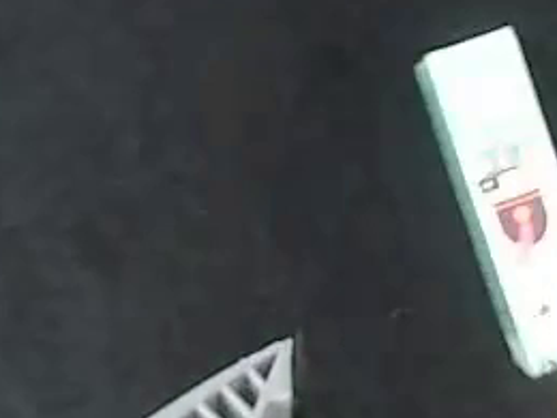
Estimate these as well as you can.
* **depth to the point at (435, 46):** 17.7 cm
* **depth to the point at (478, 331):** 18.0 cm
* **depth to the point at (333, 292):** 17.9 cm
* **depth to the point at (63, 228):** 17.8 cm
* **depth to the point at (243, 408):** 12.0 cm
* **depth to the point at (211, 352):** 17.9 cm
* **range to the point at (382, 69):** 17.6 cm
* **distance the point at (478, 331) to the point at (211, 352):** 4.9 cm
